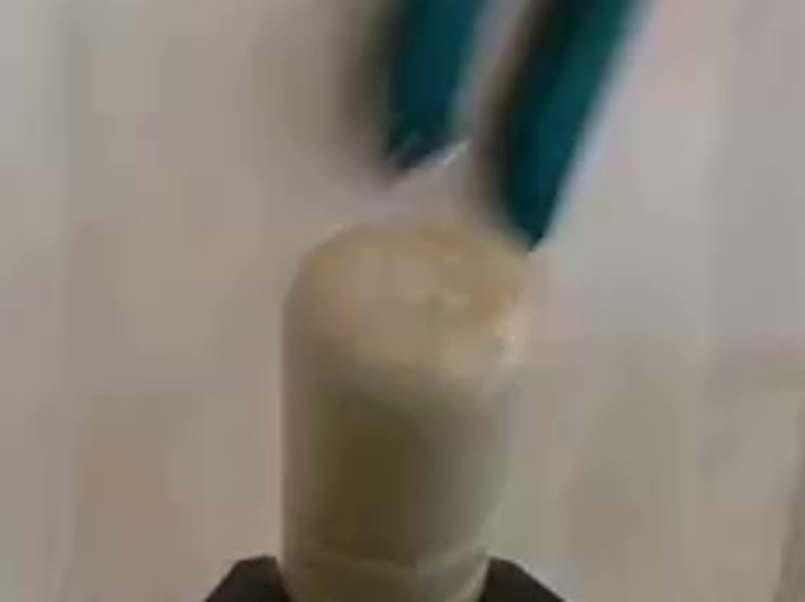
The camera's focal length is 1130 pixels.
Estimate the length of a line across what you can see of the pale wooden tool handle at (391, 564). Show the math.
Real size ~ 1.6 cm
Edges: (281, 563), (484, 566)
Size in pixels = sqrt((484 - 281)**2 + (566 - 563)**2) = 203 px
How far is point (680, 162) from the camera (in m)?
0.243
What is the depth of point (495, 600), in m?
0.091
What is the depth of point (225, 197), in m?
0.192
